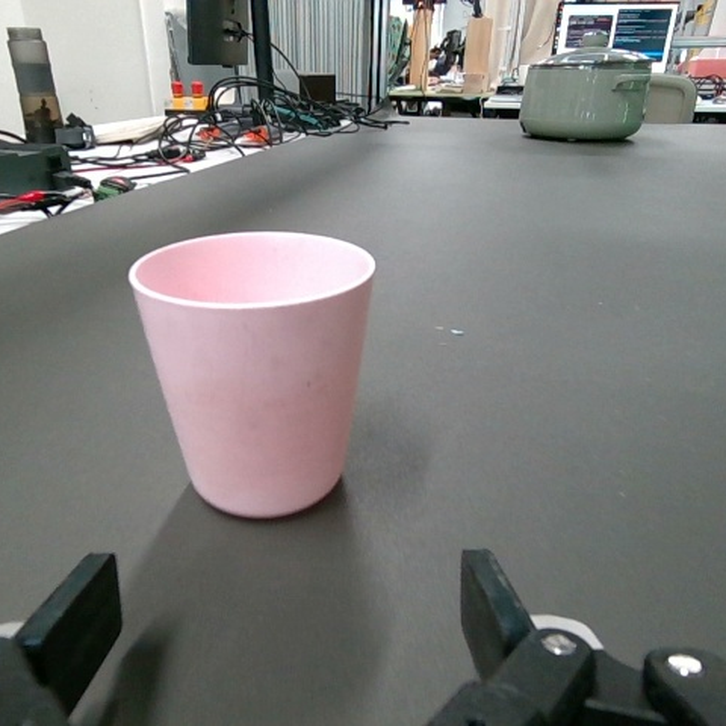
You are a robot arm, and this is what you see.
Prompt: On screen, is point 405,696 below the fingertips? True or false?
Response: true

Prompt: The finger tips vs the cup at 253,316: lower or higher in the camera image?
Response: lower

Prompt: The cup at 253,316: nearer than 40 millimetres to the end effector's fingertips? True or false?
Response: false

